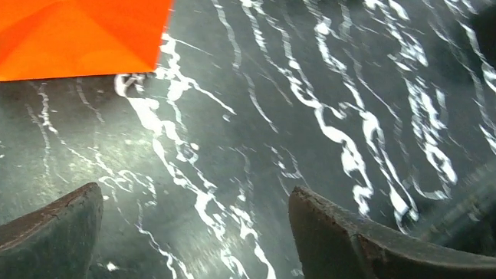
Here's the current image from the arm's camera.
Q1. how much further does the gripper need to advance to be level with the smooth orange paper bag at <58, 21>
A1. 93 mm

Q2. is the gripper right of the smooth orange paper bag at <58, 21>
(Y/N)
A2. Y

